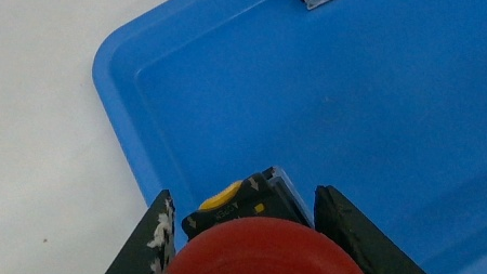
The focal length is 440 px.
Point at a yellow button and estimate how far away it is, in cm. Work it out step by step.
Pixel: (216, 200)
Edge pixels: (202, 209), (241, 186)
Span in pixels = √((241 − 202)² + (209 − 186)²) = 45 px
Real span ≈ 1.1 cm
Depth = focal length × real span ÷ span in pixels = 440 × 1.1 ÷ 45 = 10.8 cm
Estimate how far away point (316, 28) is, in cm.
33.5
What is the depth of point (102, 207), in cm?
31.4
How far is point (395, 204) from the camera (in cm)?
27.4
